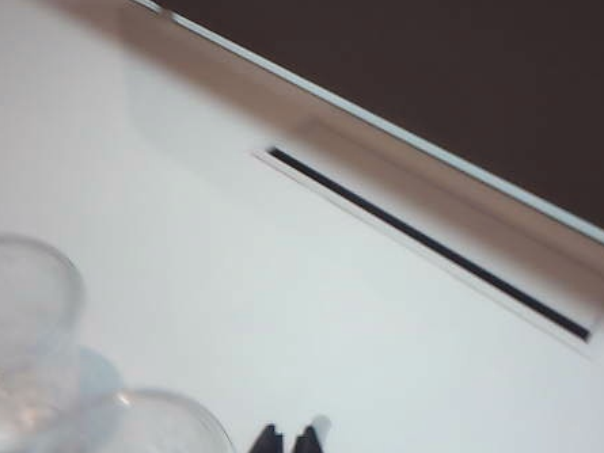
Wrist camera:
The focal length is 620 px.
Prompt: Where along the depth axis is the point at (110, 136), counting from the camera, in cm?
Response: 66.9 cm

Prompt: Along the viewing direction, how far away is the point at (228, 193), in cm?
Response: 61.8 cm

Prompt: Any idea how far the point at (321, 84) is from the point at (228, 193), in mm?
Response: 218 mm

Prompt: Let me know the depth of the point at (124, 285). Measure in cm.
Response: 51.7 cm

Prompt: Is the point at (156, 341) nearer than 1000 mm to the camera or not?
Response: yep

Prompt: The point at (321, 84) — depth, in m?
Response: 0.754 m

